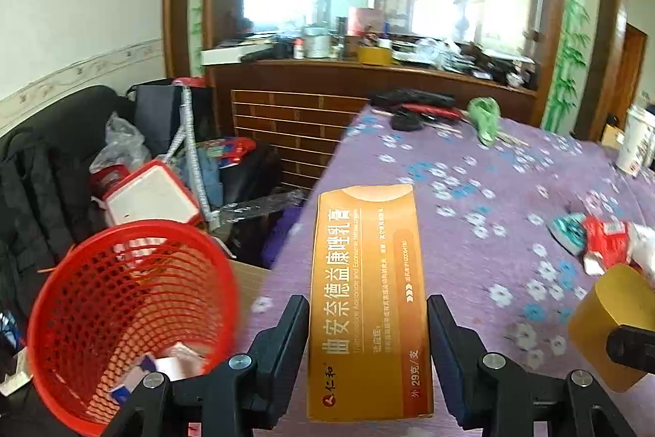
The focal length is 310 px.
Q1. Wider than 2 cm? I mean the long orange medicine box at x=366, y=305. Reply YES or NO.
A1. YES

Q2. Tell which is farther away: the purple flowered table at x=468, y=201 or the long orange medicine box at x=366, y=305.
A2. The farther one is the purple flowered table.

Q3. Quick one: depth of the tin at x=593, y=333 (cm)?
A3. That's 11.3 cm.

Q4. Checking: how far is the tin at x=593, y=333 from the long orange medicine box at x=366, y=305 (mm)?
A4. approx 116 mm

